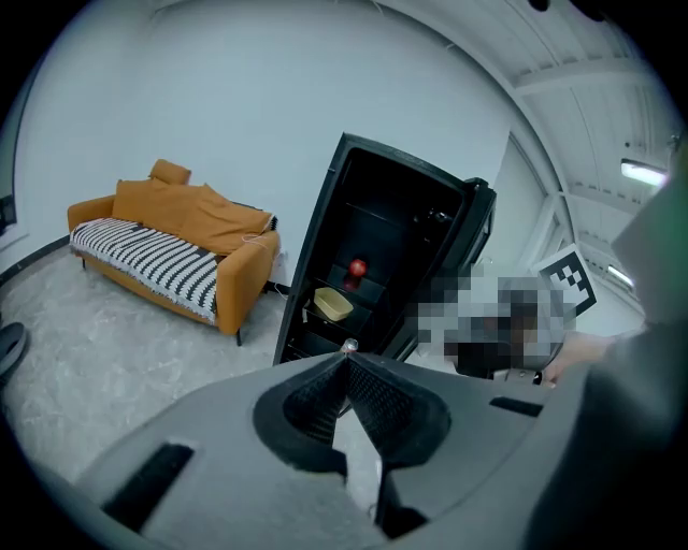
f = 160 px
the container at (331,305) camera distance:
25.9 in.
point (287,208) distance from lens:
39.9 in.
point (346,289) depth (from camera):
28.9 in.
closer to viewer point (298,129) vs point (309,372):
Point (309,372).
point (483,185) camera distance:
10.7 in.
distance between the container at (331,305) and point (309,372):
23.2 in.
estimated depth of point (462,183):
12.2 in.
